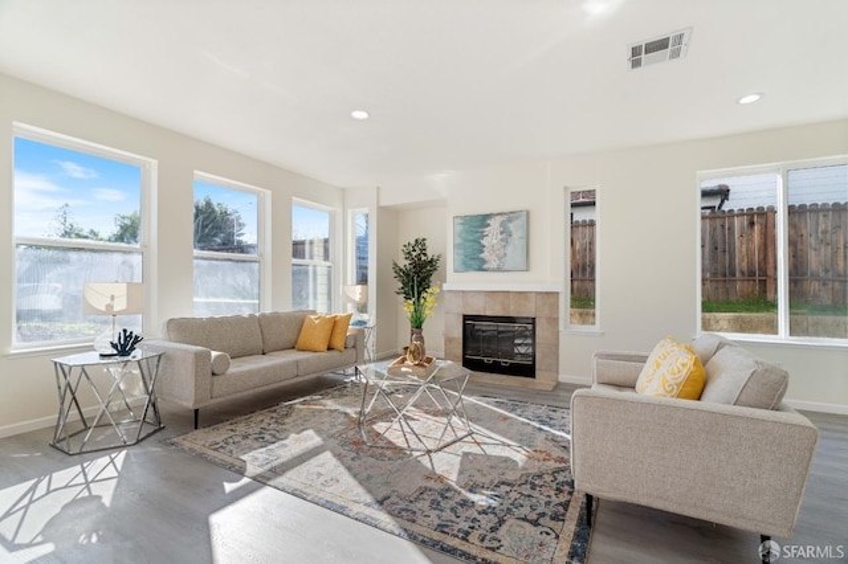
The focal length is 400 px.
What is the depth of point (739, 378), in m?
1.73
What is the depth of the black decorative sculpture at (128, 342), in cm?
313.2
